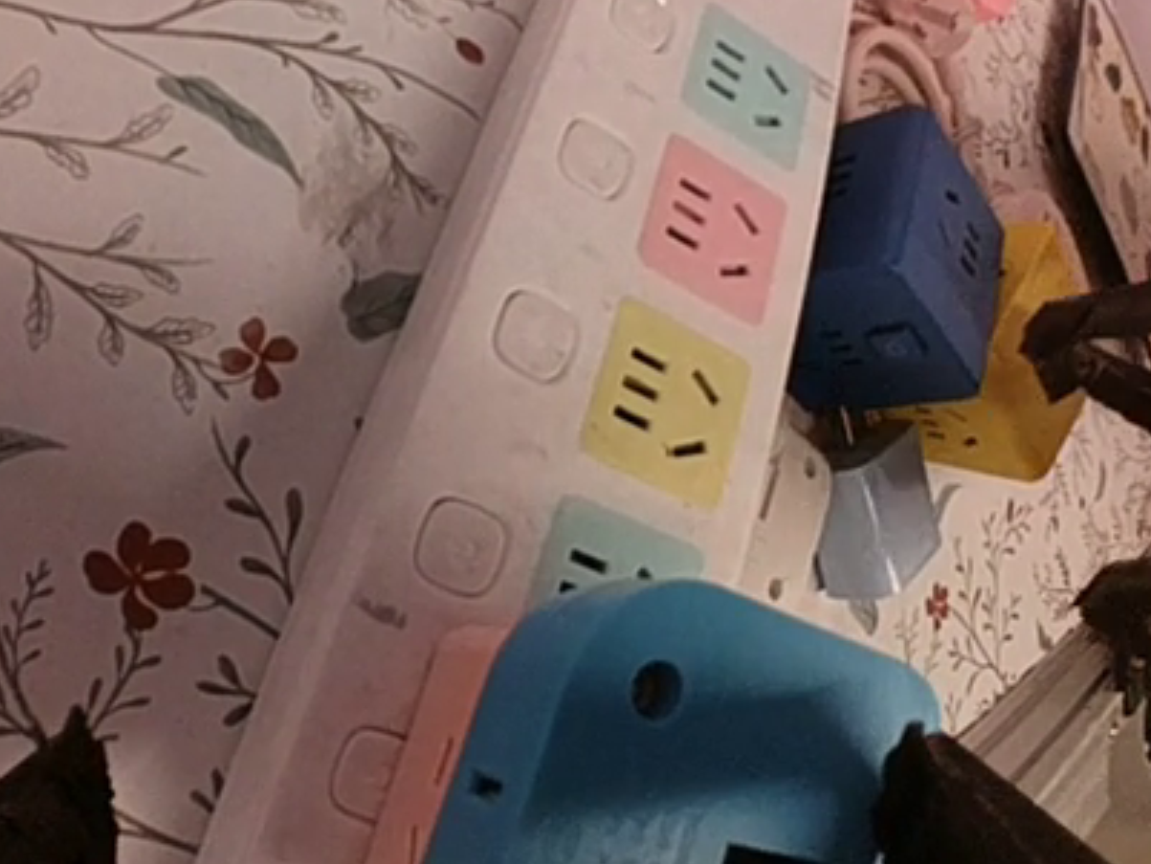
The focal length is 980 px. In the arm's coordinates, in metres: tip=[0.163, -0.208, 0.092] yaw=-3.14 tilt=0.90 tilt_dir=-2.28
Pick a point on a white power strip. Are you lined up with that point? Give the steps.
White power strip: at (584, 377)
Spot straight below the gripper: (499, 800)
Offset right in the image ≈ 0.064 m
Offset up in the image ≈ 0.055 m
Image right, in the arm's axes = (cos(yaw), sin(yaw)) = (cos(-3.14), sin(-3.14)) = (-1.000, -0.002)
Image up, in the arm's axes = (-sin(yaw), cos(yaw)) = (0.002, -1.000)
Move = offset right × image right + offset up × image up = 0.064 × (-1.000, -0.002) + 0.055 × (0.002, -1.000) = (-0.064, -0.055) m
Target = tip + move = (0.163, -0.208) + (-0.064, -0.055) = (0.099, -0.263) m
Distance to move = √((-0.064)² + (-0.055)²) = 0.084 m
Lined up (within 0.02 m)? 0.084 ≥ 0.02, so no
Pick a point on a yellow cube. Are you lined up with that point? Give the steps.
Yellow cube: at (1006, 432)
Spot straight below the gripper: (499, 800)
Offset right in the image ≈ 0.223 m
Offset up in the image ≈ 0.046 m
Image right, in the arm's axes = (cos(yaw), sin(yaw)) = (cos(-3.14), sin(-3.14)) = (-1.000, -0.002)
Image up, in the arm's axes = (-sin(yaw), cos(yaw)) = (0.002, -1.000)
Move = offset right × image right + offset up × image up = 0.223 × (-1.000, -0.002) + 0.046 × (0.002, -1.000) = (-0.223, -0.046) m
Target = tip + move = (0.163, -0.208) + (-0.223, -0.046) = (-0.060, -0.254) m
Distance to move = √((-0.223)² + (-0.046)²) = 0.228 m
Lined up (within 0.02 m)? 0.228 ≥ 0.02, so no
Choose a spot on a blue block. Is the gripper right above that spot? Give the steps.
Blue block: at (896, 320)
Spot straight below the gripper: (499, 800)
Offset right in the image ≈ 0.157 m
Offset up in the image ≈ 0.074 m
Image right, in the arm's axes = (cos(yaw), sin(yaw)) = (cos(-3.14), sin(-3.14)) = (-1.000, -0.002)
Image up, in the arm's axes = (-sin(yaw), cos(yaw)) = (0.002, -1.000)
Move = offset right × image right + offset up × image up = 0.157 × (-1.000, -0.002) + 0.074 × (0.002, -1.000) = (-0.157, -0.074) m
Target = tip + move = (0.163, -0.208) + (-0.157, -0.074) = (0.006, -0.282) m
Distance to move = √((-0.157)² + (-0.074)²) = 0.174 m
Lined up (within 0.02 m)? 0.174 ≥ 0.02, so no
